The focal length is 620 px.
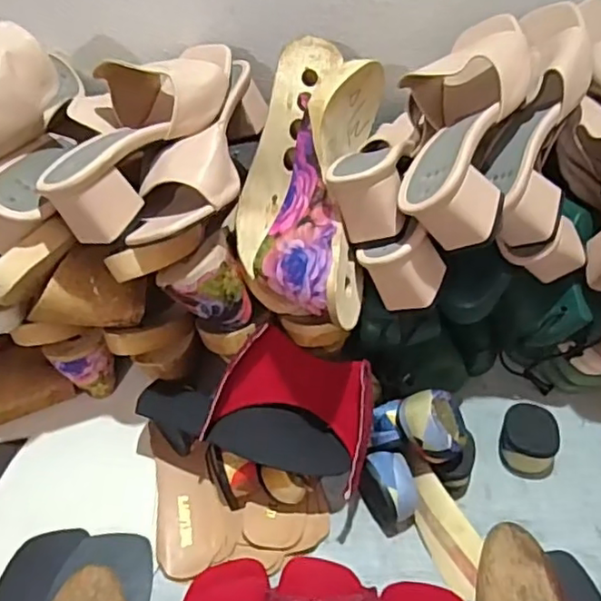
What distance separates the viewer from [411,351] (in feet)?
2.04

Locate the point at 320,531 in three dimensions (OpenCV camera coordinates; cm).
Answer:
(1.8, 20.9, 55.6)

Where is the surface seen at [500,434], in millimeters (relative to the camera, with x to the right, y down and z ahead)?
(199, 133, 610)

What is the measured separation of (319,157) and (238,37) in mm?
182

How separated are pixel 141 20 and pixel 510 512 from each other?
0.58m

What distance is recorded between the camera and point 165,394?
1.909 feet

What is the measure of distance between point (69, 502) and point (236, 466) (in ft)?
0.53

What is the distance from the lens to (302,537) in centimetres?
55.1

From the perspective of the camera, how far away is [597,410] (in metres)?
0.64

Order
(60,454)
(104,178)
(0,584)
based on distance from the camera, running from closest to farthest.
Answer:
(104,178)
(0,584)
(60,454)

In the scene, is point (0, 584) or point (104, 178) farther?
point (0, 584)

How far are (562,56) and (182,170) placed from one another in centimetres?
32.7

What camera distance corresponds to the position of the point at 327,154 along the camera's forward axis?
0.53 m

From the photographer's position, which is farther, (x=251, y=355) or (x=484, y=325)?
(x=484, y=325)

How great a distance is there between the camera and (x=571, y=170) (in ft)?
1.96

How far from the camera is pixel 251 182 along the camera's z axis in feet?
1.88

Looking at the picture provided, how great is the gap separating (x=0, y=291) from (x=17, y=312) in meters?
0.06

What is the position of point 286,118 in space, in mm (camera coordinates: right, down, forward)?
(-13, -166, 561)

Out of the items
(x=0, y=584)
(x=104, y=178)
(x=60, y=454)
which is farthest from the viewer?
(x=60, y=454)

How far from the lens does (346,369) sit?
21.76 inches

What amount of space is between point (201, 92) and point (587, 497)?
50.6 centimetres

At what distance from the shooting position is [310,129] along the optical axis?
1.705 ft
